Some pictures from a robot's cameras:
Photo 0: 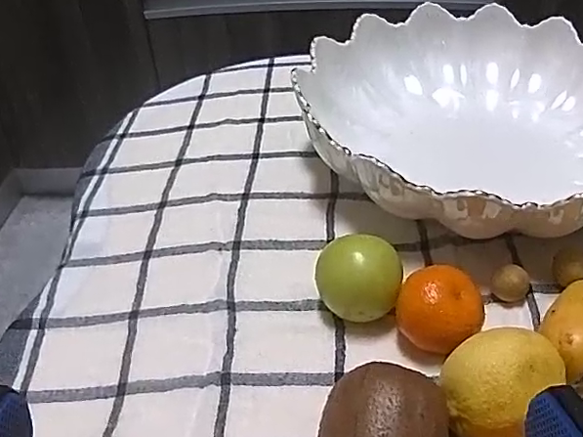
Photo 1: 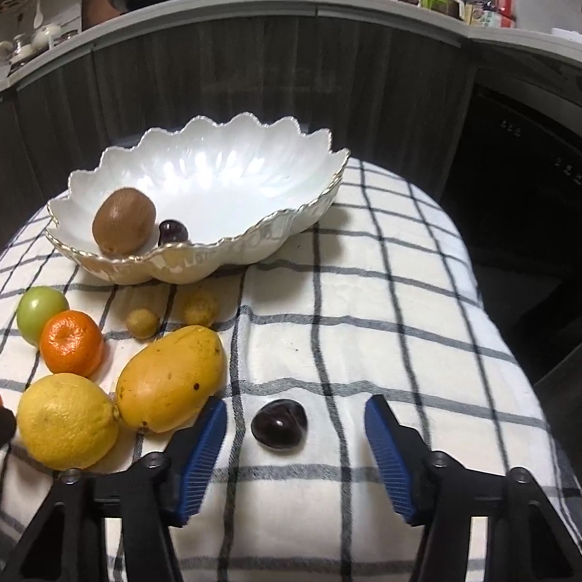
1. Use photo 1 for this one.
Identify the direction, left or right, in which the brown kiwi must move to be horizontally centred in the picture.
right
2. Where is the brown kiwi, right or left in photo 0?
right
